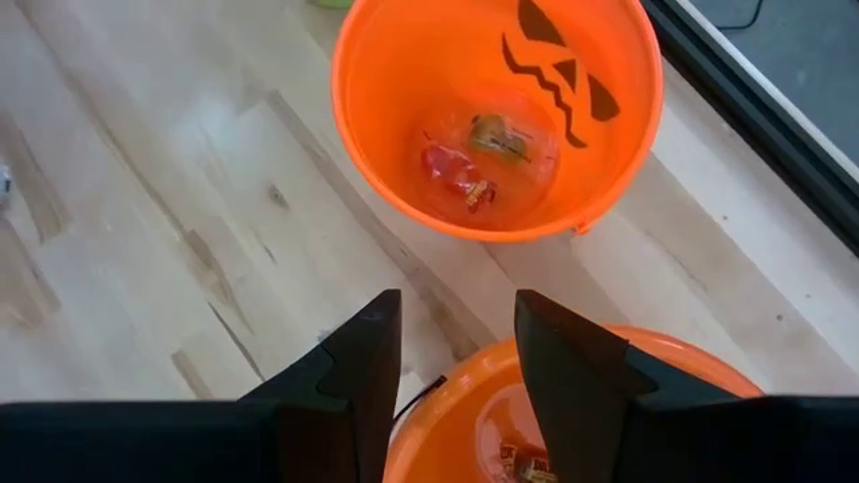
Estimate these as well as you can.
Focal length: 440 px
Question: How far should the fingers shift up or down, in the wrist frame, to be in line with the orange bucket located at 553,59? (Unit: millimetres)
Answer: Up: 66mm.

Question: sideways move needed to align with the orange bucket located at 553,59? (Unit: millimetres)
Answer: Right: 66mm.

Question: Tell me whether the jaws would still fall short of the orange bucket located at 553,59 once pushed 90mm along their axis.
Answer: Yep.

